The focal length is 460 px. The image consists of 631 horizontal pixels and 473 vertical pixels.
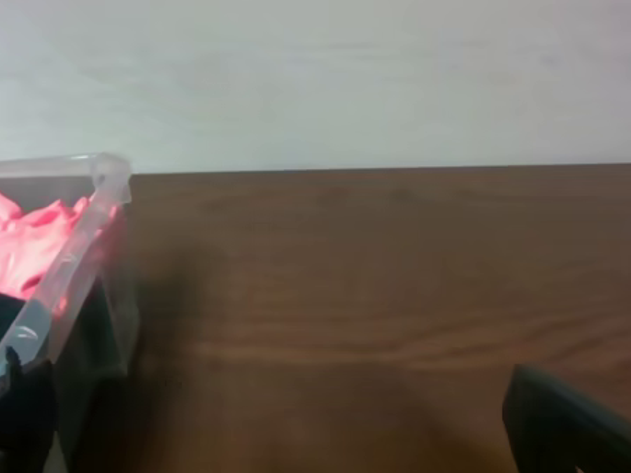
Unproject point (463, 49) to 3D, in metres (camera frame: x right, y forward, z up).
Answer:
(0.172, 0.541, 0.218)

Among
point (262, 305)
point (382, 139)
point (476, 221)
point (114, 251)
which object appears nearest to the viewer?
point (114, 251)

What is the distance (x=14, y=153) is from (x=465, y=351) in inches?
25.15

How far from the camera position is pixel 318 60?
0.546m

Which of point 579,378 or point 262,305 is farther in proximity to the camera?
point 262,305

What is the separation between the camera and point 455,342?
1.117 ft

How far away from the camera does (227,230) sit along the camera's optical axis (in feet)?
1.583

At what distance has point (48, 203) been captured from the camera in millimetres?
314

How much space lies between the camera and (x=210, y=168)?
2.037 feet

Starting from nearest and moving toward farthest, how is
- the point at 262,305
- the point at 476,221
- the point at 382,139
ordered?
the point at 262,305, the point at 476,221, the point at 382,139

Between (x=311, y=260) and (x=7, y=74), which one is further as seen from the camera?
(x=7, y=74)

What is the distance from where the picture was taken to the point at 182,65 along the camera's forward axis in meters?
0.549

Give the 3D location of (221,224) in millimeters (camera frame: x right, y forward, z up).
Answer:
(-104, 494, 13)

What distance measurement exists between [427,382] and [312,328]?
9.3cm

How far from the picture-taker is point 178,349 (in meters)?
0.336

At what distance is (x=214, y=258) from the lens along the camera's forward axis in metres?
0.438

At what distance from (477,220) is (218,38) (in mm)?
362

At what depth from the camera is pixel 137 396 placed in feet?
0.978

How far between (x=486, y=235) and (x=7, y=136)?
24.85 inches

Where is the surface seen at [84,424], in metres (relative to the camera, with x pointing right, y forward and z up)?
(-0.147, 0.278, -0.120)

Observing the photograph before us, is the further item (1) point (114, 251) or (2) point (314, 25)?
(2) point (314, 25)

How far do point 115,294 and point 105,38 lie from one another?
0.385 metres

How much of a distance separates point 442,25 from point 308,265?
324 mm
